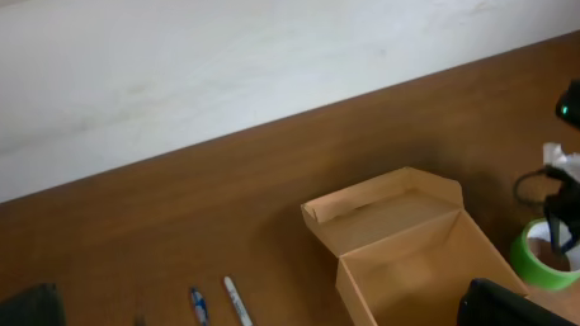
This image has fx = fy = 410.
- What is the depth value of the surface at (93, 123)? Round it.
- 69cm
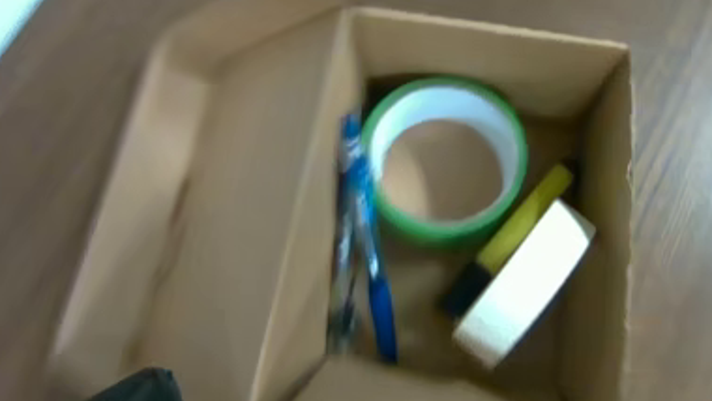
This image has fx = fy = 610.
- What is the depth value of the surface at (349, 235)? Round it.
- 34cm
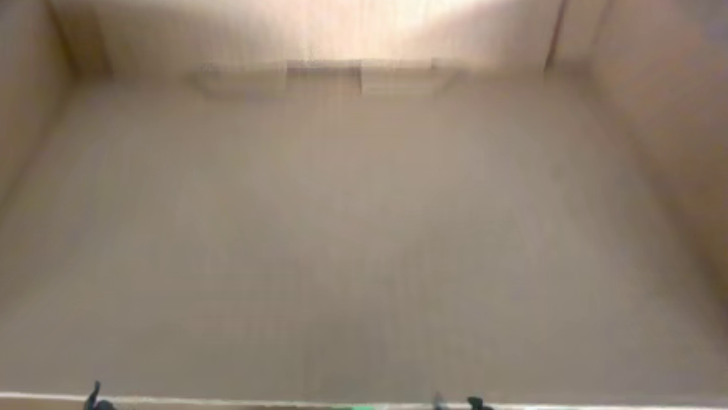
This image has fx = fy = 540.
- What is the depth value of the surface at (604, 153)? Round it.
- 17cm
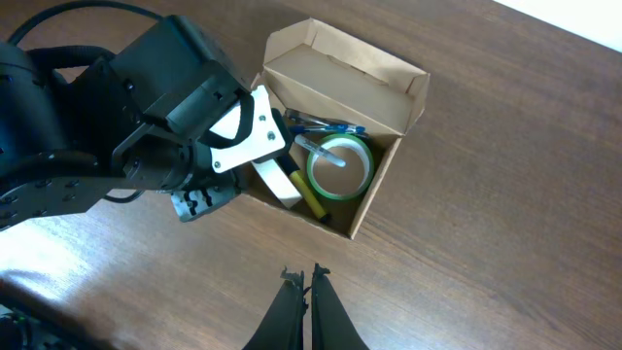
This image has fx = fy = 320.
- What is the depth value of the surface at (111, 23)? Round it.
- 52cm
